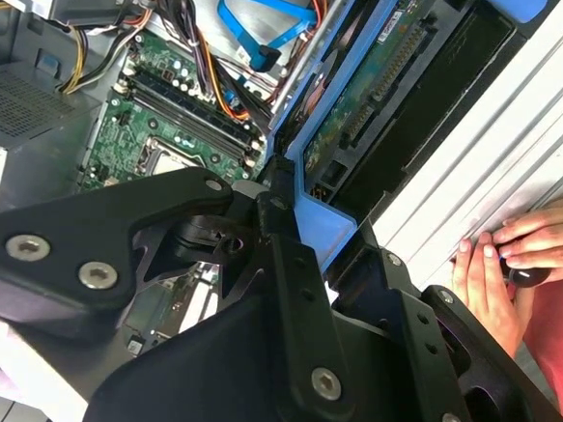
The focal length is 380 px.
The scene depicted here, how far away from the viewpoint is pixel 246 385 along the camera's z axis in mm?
66

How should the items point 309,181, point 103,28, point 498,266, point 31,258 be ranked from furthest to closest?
1. point 498,266
2. point 103,28
3. point 309,181
4. point 31,258

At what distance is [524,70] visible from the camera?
38.2 cm

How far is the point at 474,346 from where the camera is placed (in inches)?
4.07

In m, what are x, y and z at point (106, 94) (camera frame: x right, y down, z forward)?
(-0.190, -0.127, 0.418)

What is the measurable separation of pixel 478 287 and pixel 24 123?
0.510 meters

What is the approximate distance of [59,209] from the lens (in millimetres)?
78

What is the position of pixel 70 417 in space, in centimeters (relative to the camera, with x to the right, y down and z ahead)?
(-3.5, 3.5, 6.3)

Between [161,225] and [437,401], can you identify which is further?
[161,225]

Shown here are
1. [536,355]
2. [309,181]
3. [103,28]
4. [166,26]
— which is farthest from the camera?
[536,355]

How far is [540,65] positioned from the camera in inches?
14.93

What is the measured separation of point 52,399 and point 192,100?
0.365 meters

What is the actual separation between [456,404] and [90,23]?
323mm

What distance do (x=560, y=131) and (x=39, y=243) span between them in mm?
495

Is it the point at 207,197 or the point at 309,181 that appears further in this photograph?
the point at 309,181

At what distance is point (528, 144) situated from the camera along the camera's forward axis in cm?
41.7

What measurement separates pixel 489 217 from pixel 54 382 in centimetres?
49.7

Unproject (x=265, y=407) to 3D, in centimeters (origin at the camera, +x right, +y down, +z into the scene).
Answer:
(-0.3, 3.3, 6.4)

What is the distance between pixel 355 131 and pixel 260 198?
4.0 cm

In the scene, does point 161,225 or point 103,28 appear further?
point 103,28

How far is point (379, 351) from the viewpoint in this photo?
0.088 metres

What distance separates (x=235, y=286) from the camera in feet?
0.363

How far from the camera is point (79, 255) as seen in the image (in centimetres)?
7.1
